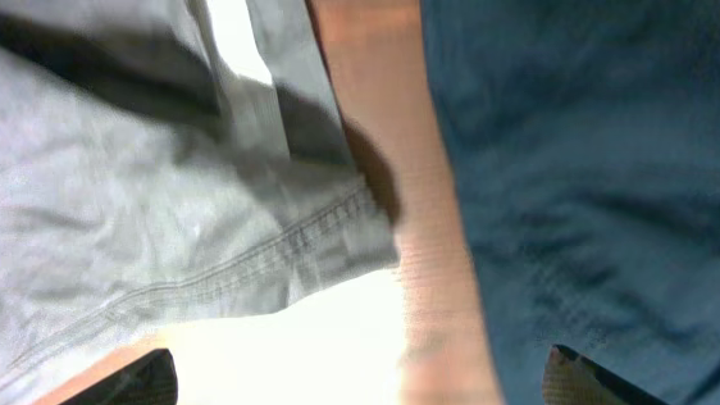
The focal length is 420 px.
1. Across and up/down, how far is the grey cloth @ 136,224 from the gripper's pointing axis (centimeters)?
Shift 12.3 cm to the left and 2.2 cm down.
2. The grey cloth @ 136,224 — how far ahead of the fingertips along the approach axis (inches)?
Approx. 5.4 in.
